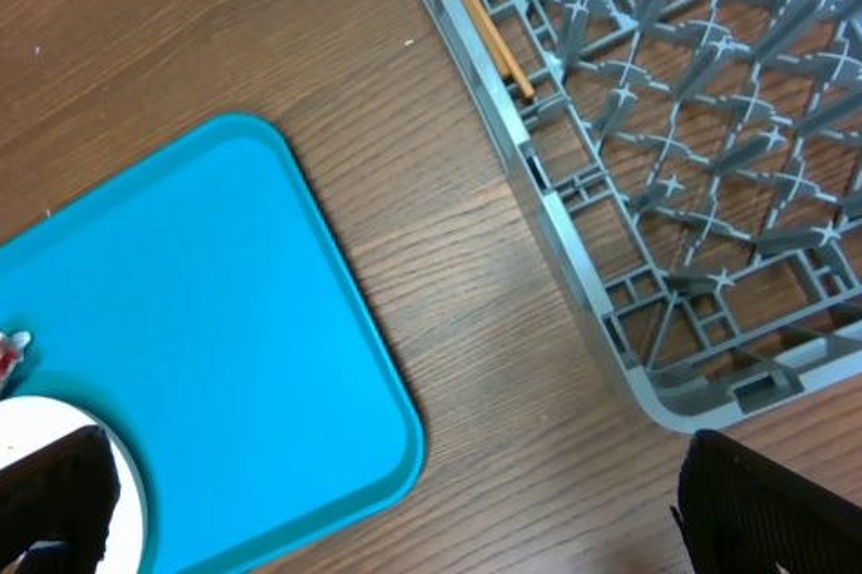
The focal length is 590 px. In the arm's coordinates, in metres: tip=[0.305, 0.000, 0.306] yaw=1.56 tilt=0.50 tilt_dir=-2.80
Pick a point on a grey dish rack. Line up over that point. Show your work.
Grey dish rack: at (751, 210)
Spot straight below the gripper: (484, 313)
Error right in the picture ~ 0.166 m
Error up in the picture ~ 0.068 m
Picture right, in the arm's axes = (cos(yaw), sin(yaw)) = (cos(1.56), sin(1.56)) = (0.011, 1.000)
Picture up, in the arm's axes = (-sin(yaw), cos(yaw)) = (-1.000, 0.011)
Move = error right * picture right + error up * picture up = 0.166 * (0.011, 1.000) + 0.068 * (-1.000, 0.011) = (-0.066, 0.167) m
Target = tip + move = (0.305, 0.000) + (-0.066, 0.167) = (0.239, 0.167) m
Length of the move = sqrt((-0.066)**2 + 0.167**2) = 0.180 m
Lined up to begin with (within 0.02 m)? 0.180 >= 0.02, so no
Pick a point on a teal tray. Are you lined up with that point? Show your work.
Teal tray: at (175, 288)
Spot straight below the gripper: (484, 313)
Error right in the picture ~ -0.234 m
Error up in the picture ~ 0.014 m
Picture right, in the arm's axes = (cos(yaw), sin(yaw)) = (cos(1.56), sin(1.56)) = (0.011, 1.000)
Picture up, in the arm's axes = (-sin(yaw), cos(yaw)) = (-1.000, 0.011)
Move = error right * picture right + error up * picture up = -0.234 * (0.011, 1.000) + 0.014 * (-1.000, 0.011) = (-0.017, -0.234) m
Target = tip + move = (0.305, 0.000) + (-0.017, -0.234) = (0.288, -0.234) m
Length of the move = sqrt((-0.017)**2 + (-0.234)**2) = 0.235 m
Lined up (within 0.02 m)? 0.235 >= 0.02, so no
